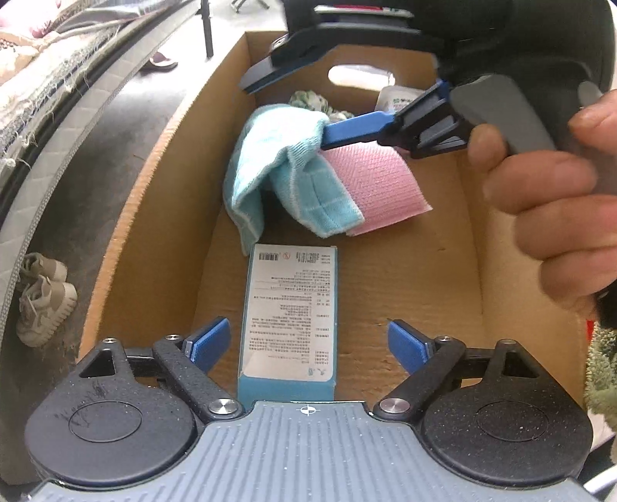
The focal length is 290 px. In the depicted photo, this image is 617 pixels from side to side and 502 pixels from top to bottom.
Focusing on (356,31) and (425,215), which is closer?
(356,31)

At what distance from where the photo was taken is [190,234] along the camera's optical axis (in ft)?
0.69

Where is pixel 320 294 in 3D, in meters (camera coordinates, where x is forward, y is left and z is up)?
(0.203, -0.008, -0.028)

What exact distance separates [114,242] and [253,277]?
0.339 ft

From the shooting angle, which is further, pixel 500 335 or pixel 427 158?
pixel 427 158

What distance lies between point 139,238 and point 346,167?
0.19m

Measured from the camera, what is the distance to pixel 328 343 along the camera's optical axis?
0.19 meters

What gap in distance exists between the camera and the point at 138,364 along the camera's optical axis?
0.08 m

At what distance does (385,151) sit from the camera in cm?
26.7

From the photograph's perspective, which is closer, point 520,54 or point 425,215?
point 520,54

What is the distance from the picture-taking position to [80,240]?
0.64 metres

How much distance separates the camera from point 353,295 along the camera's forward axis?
0.23 m

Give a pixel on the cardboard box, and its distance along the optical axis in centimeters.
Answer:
(154, 239), 16.0 centimeters

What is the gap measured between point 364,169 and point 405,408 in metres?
0.23

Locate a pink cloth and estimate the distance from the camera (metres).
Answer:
(380,189), 0.250 metres

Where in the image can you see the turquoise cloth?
(277, 174)

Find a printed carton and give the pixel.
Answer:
[289, 317]

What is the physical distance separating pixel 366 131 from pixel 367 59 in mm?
169

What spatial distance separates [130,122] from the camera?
843 mm

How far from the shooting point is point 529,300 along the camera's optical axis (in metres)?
0.16

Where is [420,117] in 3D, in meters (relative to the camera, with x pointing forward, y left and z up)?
(0.141, -0.062, 0.077)
